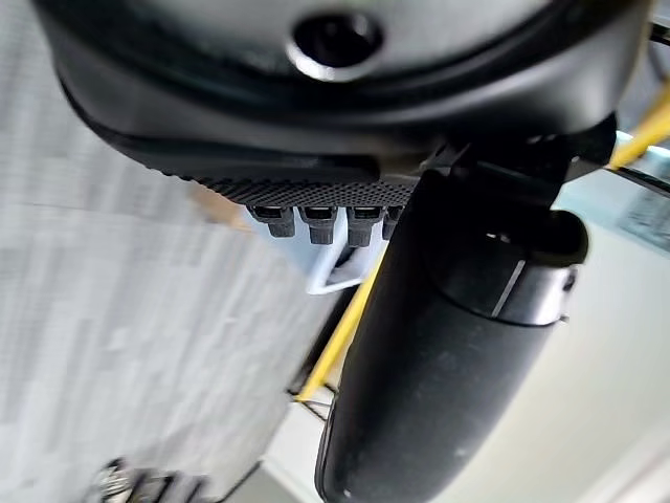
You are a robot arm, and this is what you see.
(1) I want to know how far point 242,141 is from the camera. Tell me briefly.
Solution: 5.8cm or so.
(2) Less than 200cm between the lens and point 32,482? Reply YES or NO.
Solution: YES
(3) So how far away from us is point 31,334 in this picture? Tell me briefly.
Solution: Close to 70.0cm.
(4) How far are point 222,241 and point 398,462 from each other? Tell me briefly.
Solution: Estimated: 108.5cm.
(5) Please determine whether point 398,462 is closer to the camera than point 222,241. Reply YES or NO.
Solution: YES
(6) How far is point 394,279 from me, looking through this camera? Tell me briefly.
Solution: Looks like 6.6cm.
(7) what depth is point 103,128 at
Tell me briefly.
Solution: The camera is 6.0cm from point 103,128.
